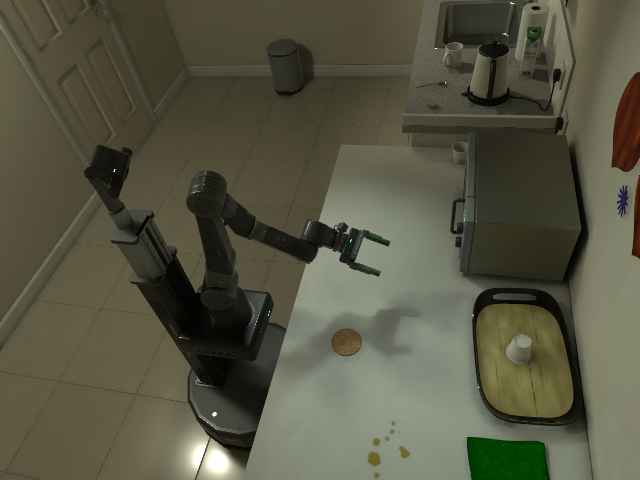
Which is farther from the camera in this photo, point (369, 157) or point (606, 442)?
point (369, 157)

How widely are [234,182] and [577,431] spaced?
8.677 feet

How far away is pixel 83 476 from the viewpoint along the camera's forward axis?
2252 millimetres

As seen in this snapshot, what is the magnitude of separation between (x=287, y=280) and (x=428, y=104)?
4.023 feet

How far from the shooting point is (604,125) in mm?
1412

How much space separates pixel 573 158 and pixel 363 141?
78.45 inches

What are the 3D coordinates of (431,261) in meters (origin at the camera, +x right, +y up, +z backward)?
(0.399, -0.077, -1.798)

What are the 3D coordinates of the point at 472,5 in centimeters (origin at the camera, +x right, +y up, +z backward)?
(85.9, 132.1, -283.2)

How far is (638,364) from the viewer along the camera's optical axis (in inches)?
41.36

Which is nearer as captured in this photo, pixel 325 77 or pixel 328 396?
pixel 328 396

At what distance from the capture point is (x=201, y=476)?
86.05 inches

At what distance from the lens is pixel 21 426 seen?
245.4 centimetres

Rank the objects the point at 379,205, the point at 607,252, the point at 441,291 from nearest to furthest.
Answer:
the point at 607,252
the point at 441,291
the point at 379,205

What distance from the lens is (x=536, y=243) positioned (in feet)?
5.096

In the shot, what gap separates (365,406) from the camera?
4.838ft

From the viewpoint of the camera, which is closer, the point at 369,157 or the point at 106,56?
the point at 369,157

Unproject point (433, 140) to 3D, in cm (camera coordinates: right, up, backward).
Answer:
(49.5, 43.4, -219.3)

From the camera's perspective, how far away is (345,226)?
1.492 m

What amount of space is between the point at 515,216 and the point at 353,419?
0.778 meters

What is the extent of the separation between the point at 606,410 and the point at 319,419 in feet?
2.450

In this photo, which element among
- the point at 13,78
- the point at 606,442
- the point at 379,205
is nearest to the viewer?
the point at 606,442

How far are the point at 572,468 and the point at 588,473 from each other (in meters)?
0.037

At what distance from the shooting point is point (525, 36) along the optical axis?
7.507 feet
